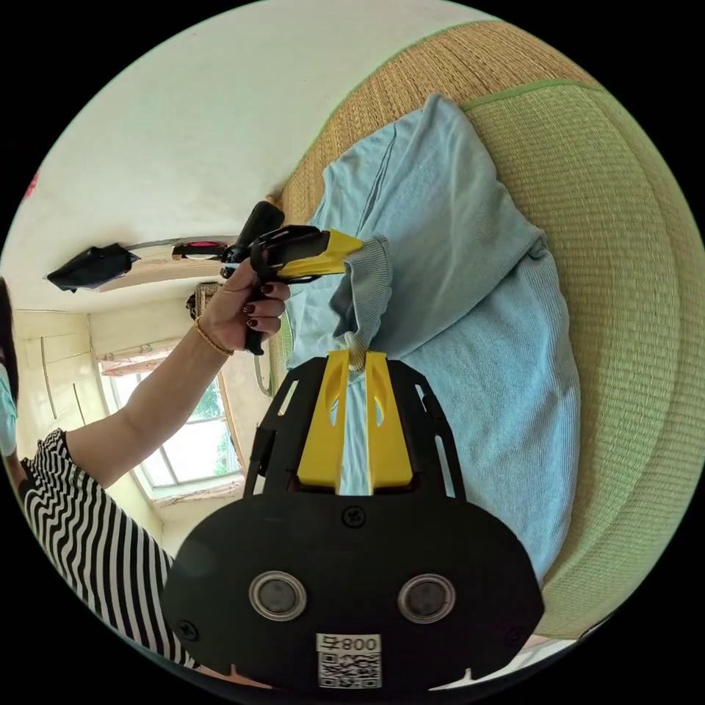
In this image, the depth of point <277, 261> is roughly 16.0cm.
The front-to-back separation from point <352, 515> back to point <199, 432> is 269.4cm.
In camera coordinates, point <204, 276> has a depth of 179.8cm.
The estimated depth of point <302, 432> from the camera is 7.2cm.
